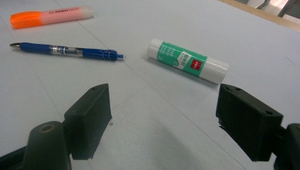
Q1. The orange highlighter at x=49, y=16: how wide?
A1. Probably around 22 millimetres.

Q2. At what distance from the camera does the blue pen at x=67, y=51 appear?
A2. It's roughly 196 millimetres from the lens.

